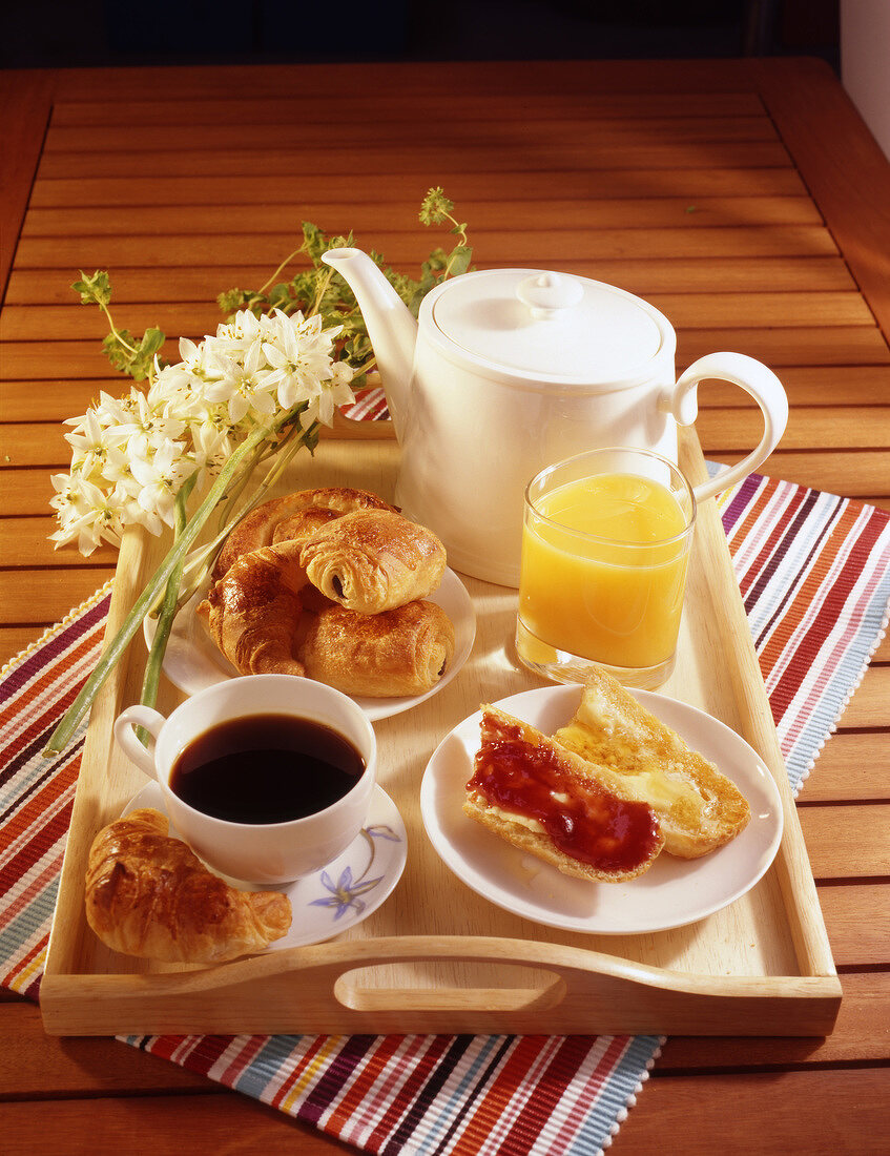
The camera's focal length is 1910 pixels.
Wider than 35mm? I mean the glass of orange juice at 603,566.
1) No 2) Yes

2)

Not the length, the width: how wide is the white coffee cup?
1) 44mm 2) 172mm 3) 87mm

3)

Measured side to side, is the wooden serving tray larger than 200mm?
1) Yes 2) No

1)

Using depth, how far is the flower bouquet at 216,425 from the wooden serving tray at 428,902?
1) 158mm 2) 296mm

2)

